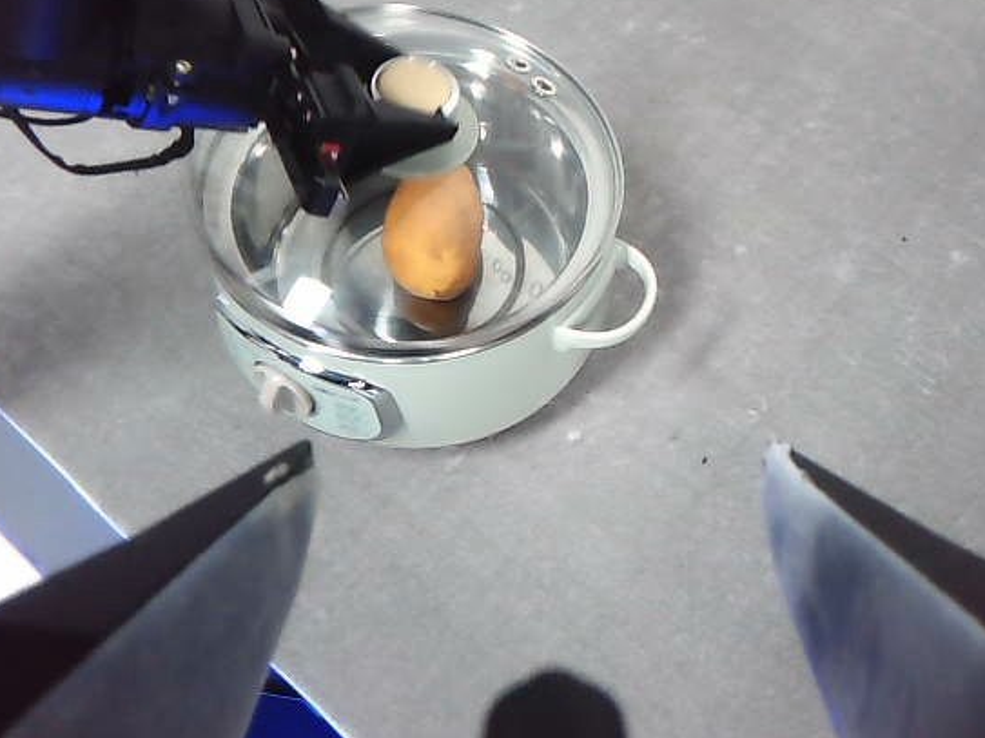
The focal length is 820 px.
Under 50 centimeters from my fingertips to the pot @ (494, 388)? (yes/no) yes
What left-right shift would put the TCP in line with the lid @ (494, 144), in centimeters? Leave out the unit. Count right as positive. -3.0
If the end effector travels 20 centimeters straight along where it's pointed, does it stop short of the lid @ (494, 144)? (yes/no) yes
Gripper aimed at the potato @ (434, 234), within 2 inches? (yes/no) no
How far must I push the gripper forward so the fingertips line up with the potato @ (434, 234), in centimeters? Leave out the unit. 36.1
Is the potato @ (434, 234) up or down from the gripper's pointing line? down
